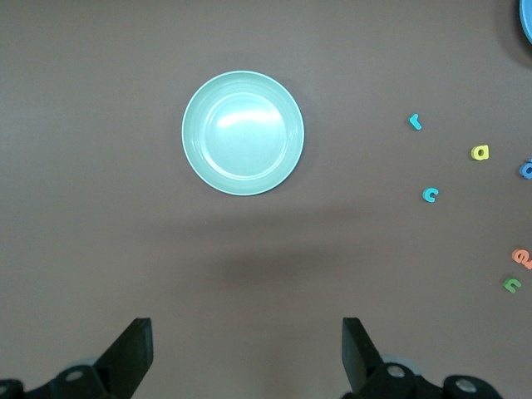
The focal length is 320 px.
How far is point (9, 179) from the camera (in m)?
0.56
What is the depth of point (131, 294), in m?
0.59
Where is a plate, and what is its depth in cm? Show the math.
Pixel: (243, 130)
Edges: (243, 71), (243, 194)
Size in pixels = 194 - 71 = 123 px
Actual size ~ 19.9 cm
Depth = focal length * actual size / size in pixels = 320 * 19.9 / 123 = 51.8 cm
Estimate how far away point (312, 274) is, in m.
0.58
